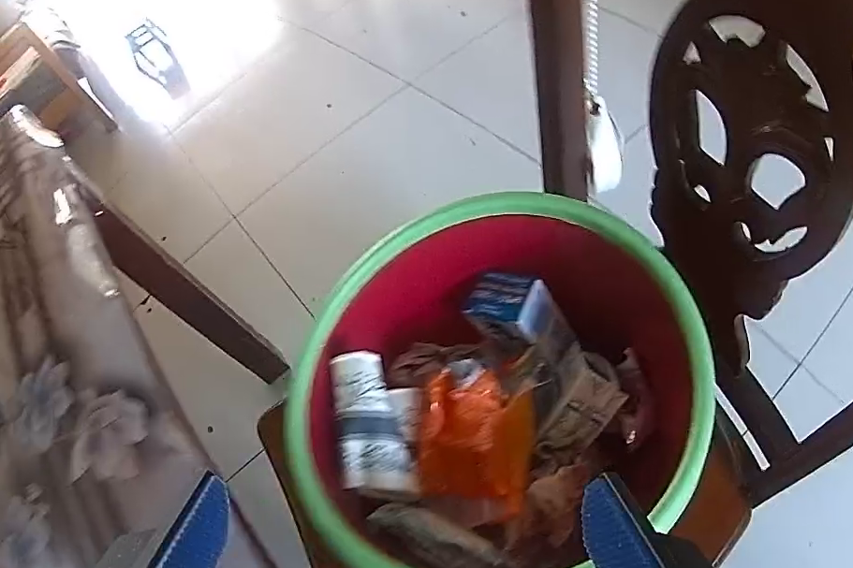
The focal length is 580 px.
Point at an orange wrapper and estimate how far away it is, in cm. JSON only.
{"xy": [473, 429], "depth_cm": 35.5}
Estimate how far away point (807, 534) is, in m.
0.744
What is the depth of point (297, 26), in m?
1.856
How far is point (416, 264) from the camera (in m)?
0.388
